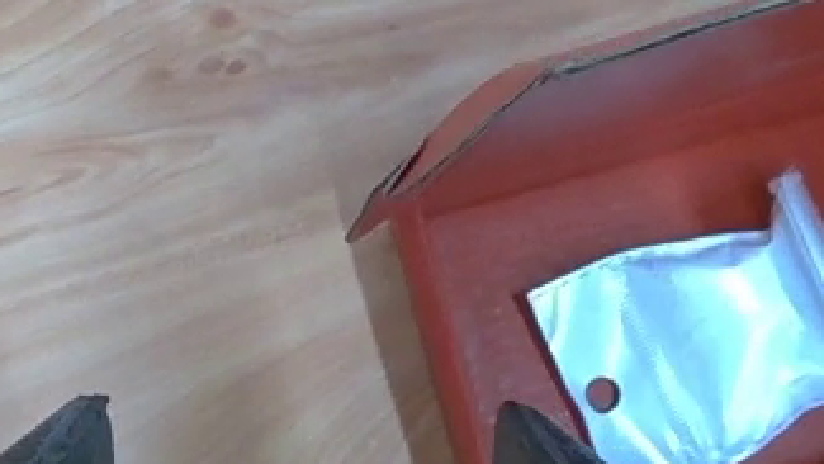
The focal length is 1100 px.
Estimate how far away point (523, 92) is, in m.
0.145
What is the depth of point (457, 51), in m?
0.242
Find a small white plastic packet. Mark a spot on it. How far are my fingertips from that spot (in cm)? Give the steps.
Where the fingertips would meet: pixel (301, 422), depth ≈ 14.9 cm
Small white plastic packet: pixel (713, 335), depth ≈ 23.1 cm
Forward = object depth - fingertip depth = 23.1 - 14.9 = 8.2 cm
Right of the fingertips ≈ 8.6 cm
Down from the fingertips ≈ -0.9 cm
Straight-line distance = √(forward² + right² + down²) = √(8.2² + 8.6² + (-0.9)²) = 11.9 cm
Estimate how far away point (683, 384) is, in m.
0.232
